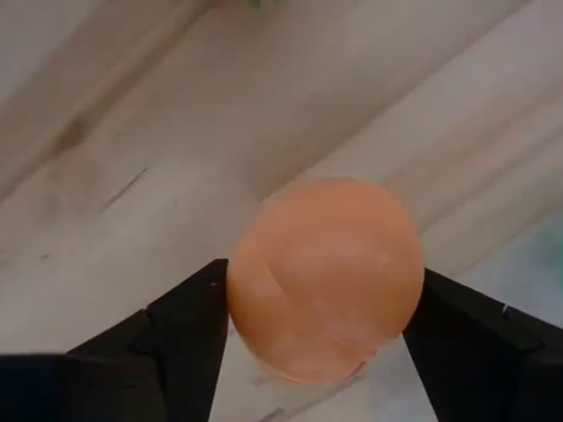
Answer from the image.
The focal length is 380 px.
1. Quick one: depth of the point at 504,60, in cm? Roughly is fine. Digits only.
15
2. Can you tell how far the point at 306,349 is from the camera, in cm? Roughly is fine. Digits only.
9
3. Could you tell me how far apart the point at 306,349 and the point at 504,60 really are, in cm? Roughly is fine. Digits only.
13
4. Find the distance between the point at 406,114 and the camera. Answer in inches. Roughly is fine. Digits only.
6
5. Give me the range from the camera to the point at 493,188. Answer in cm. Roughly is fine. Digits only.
17
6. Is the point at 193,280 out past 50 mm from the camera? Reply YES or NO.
YES
